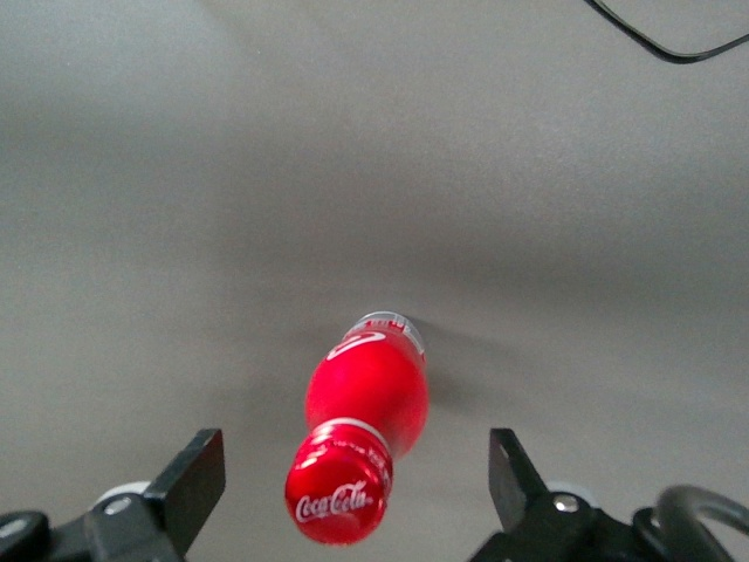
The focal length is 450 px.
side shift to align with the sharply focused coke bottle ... right 0.6 cm
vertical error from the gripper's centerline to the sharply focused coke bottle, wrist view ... up 1.5 cm
